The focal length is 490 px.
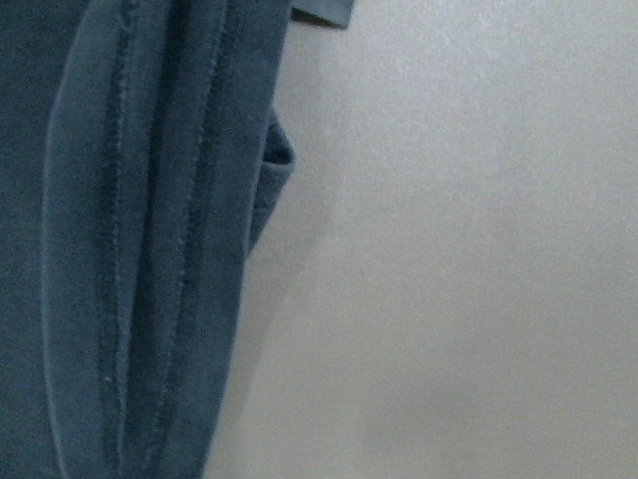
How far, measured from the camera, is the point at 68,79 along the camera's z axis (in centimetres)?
15.8

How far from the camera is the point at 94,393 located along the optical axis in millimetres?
163

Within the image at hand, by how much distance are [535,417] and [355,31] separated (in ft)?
0.508

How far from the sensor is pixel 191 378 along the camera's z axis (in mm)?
164

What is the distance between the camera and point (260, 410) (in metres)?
0.175

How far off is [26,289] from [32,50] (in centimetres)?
7.8

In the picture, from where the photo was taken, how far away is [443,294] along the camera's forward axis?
0.178m

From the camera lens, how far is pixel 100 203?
15.9cm

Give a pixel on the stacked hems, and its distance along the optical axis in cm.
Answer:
(141,255), 16.2 cm

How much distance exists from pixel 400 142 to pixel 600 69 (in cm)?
7.9

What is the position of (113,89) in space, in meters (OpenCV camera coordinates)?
(-0.065, -0.047, 0.157)

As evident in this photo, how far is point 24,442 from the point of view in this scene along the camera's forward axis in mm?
164

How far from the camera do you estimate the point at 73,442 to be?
16.3 centimetres

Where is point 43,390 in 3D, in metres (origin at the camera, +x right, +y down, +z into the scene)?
(-0.091, 0.050, 0.163)
